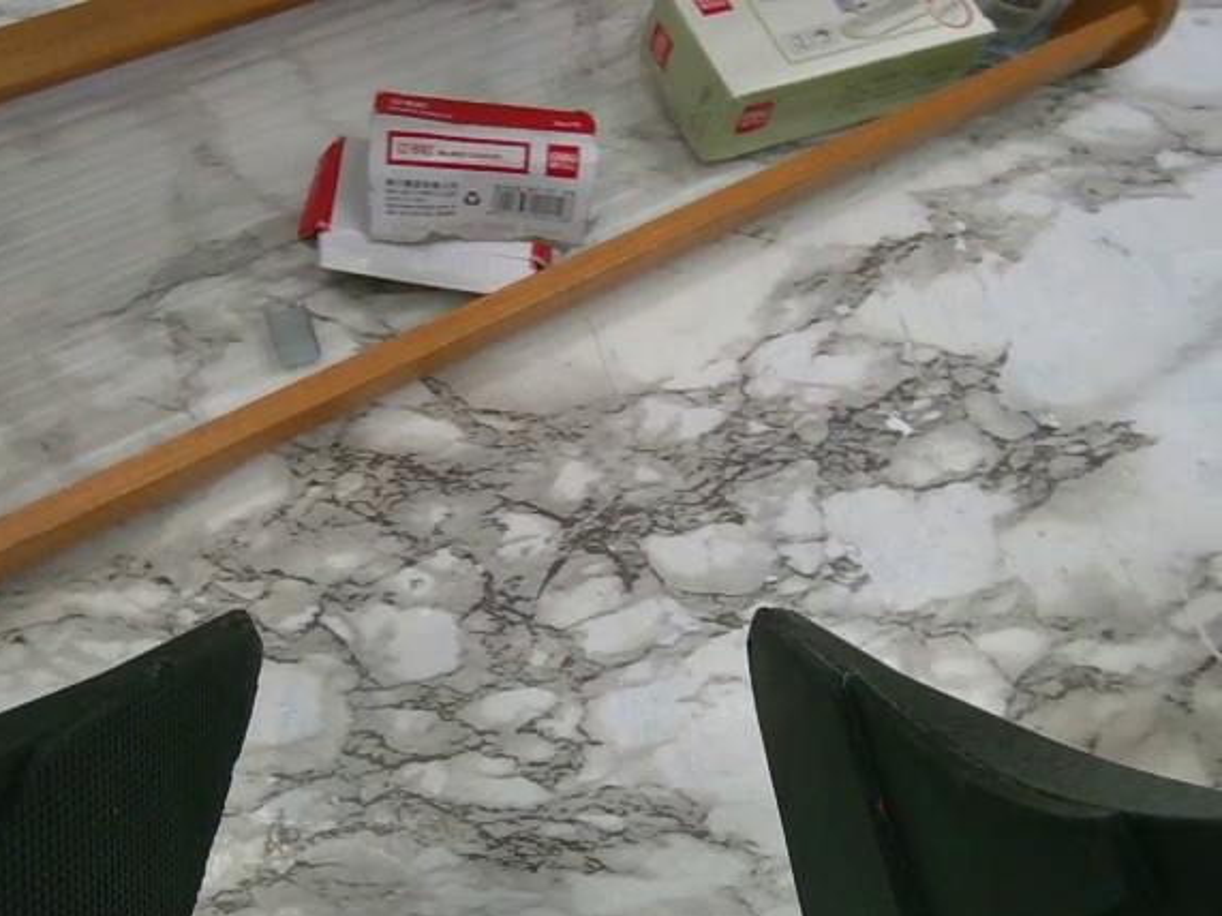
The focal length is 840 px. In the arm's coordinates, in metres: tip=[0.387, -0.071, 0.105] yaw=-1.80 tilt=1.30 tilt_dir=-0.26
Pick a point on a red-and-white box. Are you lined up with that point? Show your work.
Red-and-white box: pixel (463, 170)
Going straight down, the gripper lands at: (489, 726)
Gap right in the picture ≈ -0.012 m
Gap up in the picture ≈ 0.155 m
Picture right, in the arm's axes = (cos(yaw), sin(yaw)) = (cos(-1.80), sin(-1.80)) = (-0.227, -0.974)
Picture up, in the arm's axes = (-sin(yaw), cos(yaw)) = (0.974, -0.227)
Move = gap right × picture right + gap up × picture up = -0.012 × (-0.227, -0.974) + 0.155 × (0.974, -0.227) = (0.154, -0.023) m
Target = tip + move = (0.387, -0.071) + (0.154, -0.023) = (0.541, -0.094) m
Length of the move = √(0.154² + (-0.023)²) = 0.156 m
Lined up (within 0.02 m)? 0.156 ≥ 0.02, so no
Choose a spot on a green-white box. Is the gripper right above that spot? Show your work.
Green-white box: pixel (754, 73)
Going straight down, the gripper lands at: (489, 726)
Gap right in the picture ≈ 0.084 m
Gap up in the picture ≈ 0.207 m
Picture right, in the arm's axes = (cos(yaw), sin(yaw)) = (cos(-1.80), sin(-1.80)) = (-0.227, -0.974)
Picture up, in the arm's axes = (-sin(yaw), cos(yaw)) = (0.974, -0.227)
Move = gap right × picture right + gap up × picture up = 0.084 × (-0.227, -0.974) + 0.207 × (0.974, -0.227) = (0.183, -0.129) m
Target = tip + move = (0.387, -0.071) + (0.183, -0.129) = (0.570, -0.200) m
Length of the move = √(0.183² + (-0.129)²) = 0.224 m
Lined up (within 0.02 m)? 0.224 ≥ 0.02, so no
